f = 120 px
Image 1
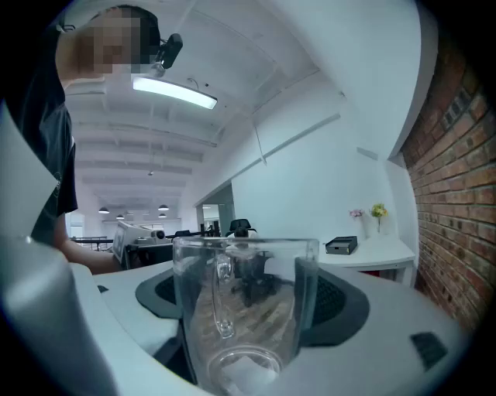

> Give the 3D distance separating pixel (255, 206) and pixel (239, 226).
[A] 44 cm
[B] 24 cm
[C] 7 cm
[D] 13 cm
A
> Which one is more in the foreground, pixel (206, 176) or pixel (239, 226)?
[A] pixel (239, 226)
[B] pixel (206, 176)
A
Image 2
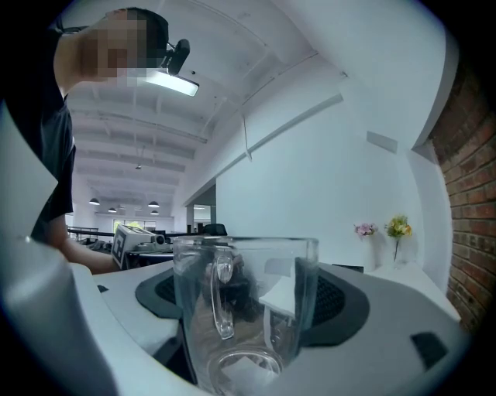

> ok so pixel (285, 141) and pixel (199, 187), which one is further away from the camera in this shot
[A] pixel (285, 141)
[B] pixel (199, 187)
B
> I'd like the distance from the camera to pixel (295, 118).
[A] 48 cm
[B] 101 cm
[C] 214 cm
B
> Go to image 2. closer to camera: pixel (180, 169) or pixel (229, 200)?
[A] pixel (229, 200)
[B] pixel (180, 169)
A
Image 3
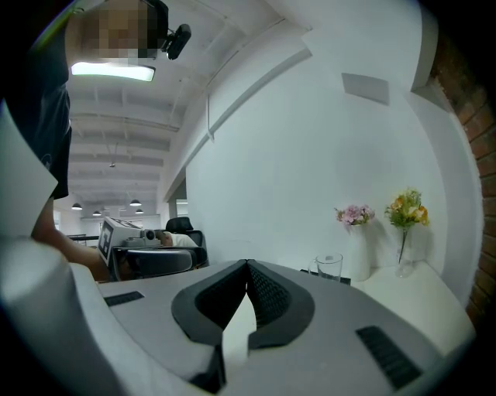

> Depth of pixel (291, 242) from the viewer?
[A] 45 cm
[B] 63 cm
B
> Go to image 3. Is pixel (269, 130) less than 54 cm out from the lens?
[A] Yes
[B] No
B
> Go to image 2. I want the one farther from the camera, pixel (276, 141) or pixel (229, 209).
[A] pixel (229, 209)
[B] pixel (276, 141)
A
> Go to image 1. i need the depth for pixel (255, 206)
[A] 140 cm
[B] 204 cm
B
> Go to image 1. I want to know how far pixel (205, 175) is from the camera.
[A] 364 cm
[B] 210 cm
A
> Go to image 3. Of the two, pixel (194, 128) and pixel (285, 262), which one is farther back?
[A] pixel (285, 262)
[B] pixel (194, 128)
B
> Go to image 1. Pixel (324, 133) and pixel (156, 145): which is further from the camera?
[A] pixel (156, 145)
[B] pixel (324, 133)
A
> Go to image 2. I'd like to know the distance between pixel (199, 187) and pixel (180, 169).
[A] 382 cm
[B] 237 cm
B
